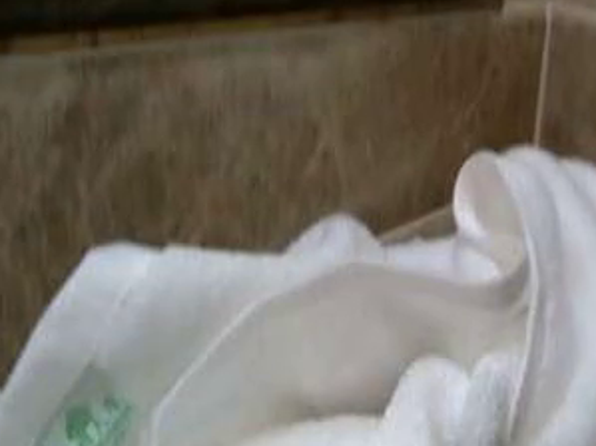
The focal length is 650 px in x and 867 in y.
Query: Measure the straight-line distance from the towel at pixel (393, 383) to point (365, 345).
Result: 1.4 centimetres
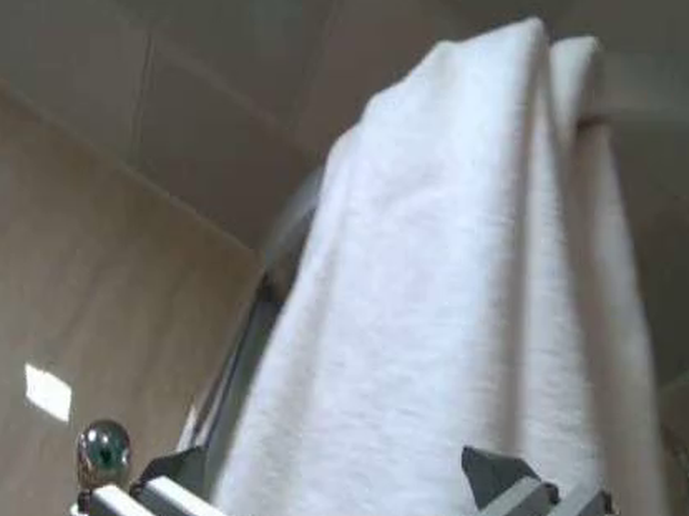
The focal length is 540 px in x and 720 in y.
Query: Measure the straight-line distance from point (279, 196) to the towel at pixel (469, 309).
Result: 86.5 centimetres
